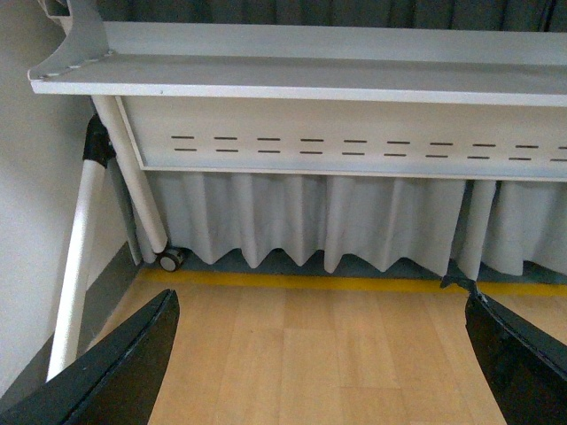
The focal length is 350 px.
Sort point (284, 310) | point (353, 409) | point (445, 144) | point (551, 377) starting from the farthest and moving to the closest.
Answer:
1. point (284, 310)
2. point (445, 144)
3. point (353, 409)
4. point (551, 377)

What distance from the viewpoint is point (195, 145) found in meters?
0.737

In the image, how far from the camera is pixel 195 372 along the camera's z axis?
2.304 feet

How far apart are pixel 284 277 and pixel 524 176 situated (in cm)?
59.2

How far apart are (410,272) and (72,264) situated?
0.779 m

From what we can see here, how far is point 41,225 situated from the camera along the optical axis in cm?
69.0

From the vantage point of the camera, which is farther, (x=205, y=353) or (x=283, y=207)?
(x=283, y=207)

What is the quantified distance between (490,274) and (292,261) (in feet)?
1.669

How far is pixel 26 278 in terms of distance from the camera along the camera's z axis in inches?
25.58

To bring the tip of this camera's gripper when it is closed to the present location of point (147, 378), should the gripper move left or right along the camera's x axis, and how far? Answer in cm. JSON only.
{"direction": "left", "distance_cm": 4.1}

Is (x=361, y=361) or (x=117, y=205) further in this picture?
(x=117, y=205)

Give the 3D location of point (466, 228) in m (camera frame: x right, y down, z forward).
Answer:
(0.444, 0.027, 0.852)

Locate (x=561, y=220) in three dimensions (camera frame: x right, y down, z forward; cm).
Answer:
(64.0, 0.6, 80.6)

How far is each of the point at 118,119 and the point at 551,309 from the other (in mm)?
1017

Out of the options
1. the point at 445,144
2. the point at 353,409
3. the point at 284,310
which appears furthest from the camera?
the point at 284,310

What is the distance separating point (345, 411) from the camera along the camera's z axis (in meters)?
0.640

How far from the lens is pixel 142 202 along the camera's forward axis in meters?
0.806

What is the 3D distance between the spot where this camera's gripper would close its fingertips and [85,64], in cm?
65.2

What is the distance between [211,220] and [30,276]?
0.386 metres

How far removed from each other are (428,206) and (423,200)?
21mm

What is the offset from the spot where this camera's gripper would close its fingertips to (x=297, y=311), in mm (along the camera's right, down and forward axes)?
(24, 199, 732)

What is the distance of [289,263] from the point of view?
96.0cm

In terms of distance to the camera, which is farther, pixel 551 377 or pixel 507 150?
pixel 507 150

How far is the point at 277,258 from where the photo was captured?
38.33 inches

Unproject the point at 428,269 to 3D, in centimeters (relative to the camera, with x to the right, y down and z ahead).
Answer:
(38.9, 14.0, 94.5)

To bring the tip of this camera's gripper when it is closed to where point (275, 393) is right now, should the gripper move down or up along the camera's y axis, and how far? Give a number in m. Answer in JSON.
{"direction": "down", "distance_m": 0.313}

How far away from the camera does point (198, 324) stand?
0.797 metres
